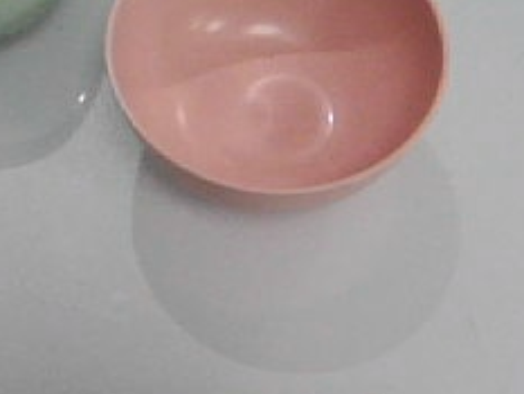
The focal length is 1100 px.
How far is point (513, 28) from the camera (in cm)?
50.8
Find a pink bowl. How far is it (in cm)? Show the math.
Pixel: (273, 43)
Endpoints: (106, 54), (446, 54)
Size in the image = 446 − 106 = 340 px
Physical size ≈ 13.4 cm
Distance from the camera = focal length × physical size ÷ size in the image = 1100 × 13.4 ÷ 340 = 43.4 cm
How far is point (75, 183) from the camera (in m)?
0.466
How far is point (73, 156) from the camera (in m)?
0.472
